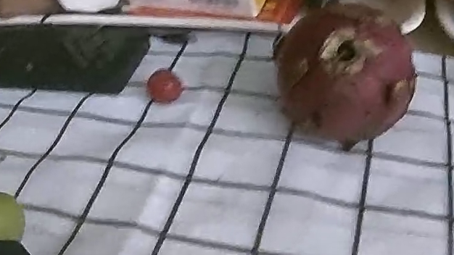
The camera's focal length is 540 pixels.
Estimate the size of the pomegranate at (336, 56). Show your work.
Physical size: about 7.2 cm
Edge pixels: (316, 11), (374, 137)
Size in pixels = sqrt((374 - 316)^2 + (137 - 11)^2) = 139 px
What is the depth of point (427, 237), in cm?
24.3
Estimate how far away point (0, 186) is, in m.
0.309
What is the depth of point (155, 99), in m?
0.338
